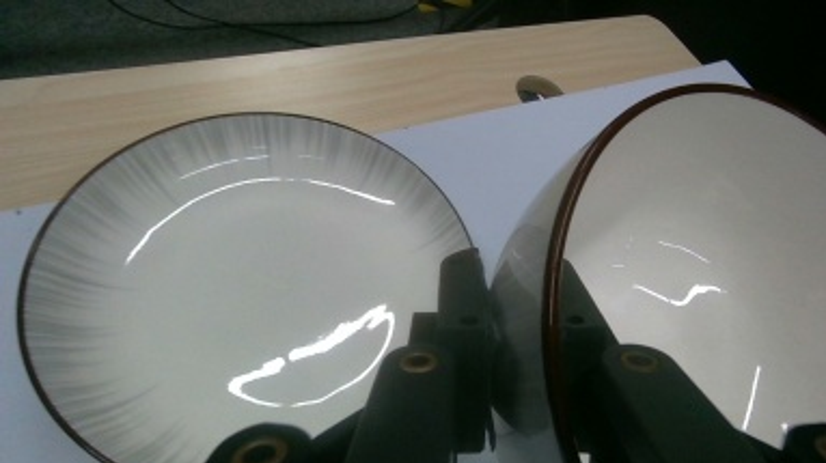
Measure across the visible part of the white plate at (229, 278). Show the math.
Physical span ≈ 17.4 cm
Opposite edges: (97, 455), (343, 128)
Span in pixels = √((343 − 97)² + (455 − 128)²) = 409 px
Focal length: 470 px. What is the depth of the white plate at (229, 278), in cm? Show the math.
Depth = focal length × physical span ÷ span in pixels = 470 × 17.4 ÷ 409 = 20.0 cm
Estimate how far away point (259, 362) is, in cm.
20.5
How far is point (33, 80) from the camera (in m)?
0.265
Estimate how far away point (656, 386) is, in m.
0.063
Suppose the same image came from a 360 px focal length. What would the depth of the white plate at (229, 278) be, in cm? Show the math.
Depth = focal length × physical span ÷ span in pixels = 360 × 17.4 ÷ 409 = 15.3 cm
